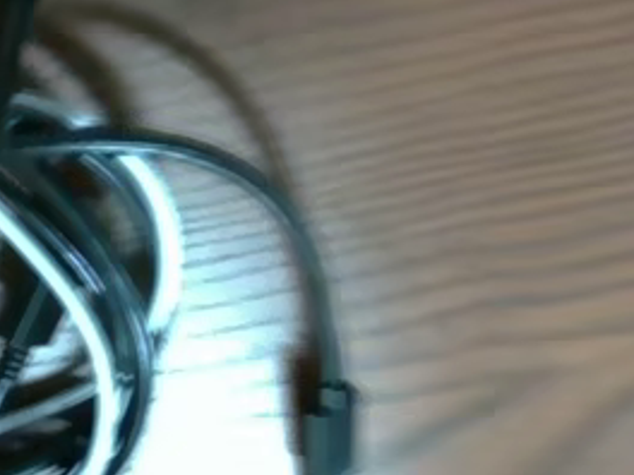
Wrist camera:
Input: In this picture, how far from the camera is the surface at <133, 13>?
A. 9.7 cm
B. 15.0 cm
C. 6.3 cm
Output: B.
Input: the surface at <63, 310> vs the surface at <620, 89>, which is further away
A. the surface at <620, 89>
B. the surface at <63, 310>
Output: A.
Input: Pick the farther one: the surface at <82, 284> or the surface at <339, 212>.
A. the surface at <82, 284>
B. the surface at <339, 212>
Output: B.
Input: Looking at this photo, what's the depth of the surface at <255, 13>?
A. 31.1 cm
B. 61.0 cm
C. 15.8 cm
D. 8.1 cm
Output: C.
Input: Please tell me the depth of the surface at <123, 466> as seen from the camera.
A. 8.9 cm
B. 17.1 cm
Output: B.
